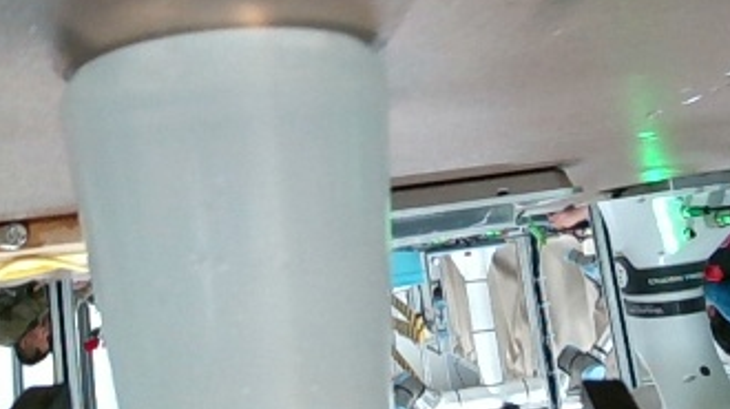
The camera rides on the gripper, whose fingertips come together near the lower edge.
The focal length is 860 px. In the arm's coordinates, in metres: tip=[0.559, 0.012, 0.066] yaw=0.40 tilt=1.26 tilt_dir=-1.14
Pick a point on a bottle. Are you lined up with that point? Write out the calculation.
Bottle: at (237, 297)
Where the gripper would land if it went straight down: (293, 38)
Error right in the picture ≈ -0.014 m
Error up in the picture ≈ 0.010 m (as if seen from straight overhead; perspective puts the point's pixel below the landing spot)
Picture right, in the arm's axes = (cos(yaw), sin(yaw)) = (cos(0.40), sin(0.40)) = (0.921, 0.389)
Picture up, in the arm's axes = (-sin(yaw), cos(yaw)) = (-0.389, 0.921)
Move = error right × picture right + error up × picture up = -0.014 × (0.921, 0.389) + 0.010 × (-0.389, 0.921) = (-0.017, 0.004) m
New position = tip + move = (0.559, 0.012) + (-0.017, 0.004) = (0.542, 0.016) m
Length of the move = √((-0.017)² + 0.004²) = 0.017 m
Lined up (within 0.02 m)? 0.017 < 0.02, so yes
